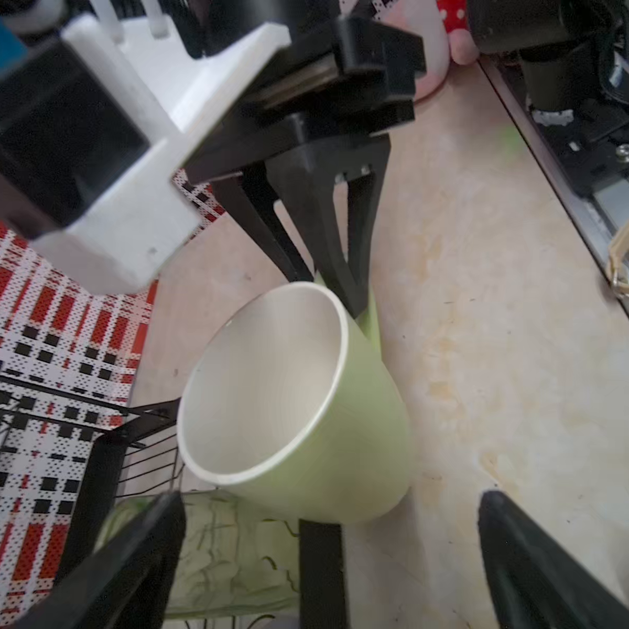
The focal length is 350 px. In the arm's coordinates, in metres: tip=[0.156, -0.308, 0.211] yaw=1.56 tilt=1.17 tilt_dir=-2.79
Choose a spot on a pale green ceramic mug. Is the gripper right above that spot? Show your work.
Pale green ceramic mug: at (327, 462)
Spot straight below the gripper: (526, 535)
Gap right in the image ~ -0.014 m
Gap up in the image ~ 0.018 m
Image right, in the arm's axes = (cos(yaw), sin(yaw)) = (cos(1.56), sin(1.56)) = (0.011, 1.000)
Image up, in the arm's axes = (-sin(yaw), cos(yaw)) = (-1.000, 0.011)
Move = gap right * image right + gap up * image up = -0.014 * (0.011, 1.000) + 0.018 * (-1.000, 0.011) = (-0.018, -0.014) m
Target = tip + move = (0.156, -0.308) + (-0.018, -0.014) = (0.138, -0.322) m
Distance to move = sqrt((-0.018)**2 + (-0.014)**2) = 0.023 m
Lined up (within 0.02 m)? 0.023 >= 0.02, so no
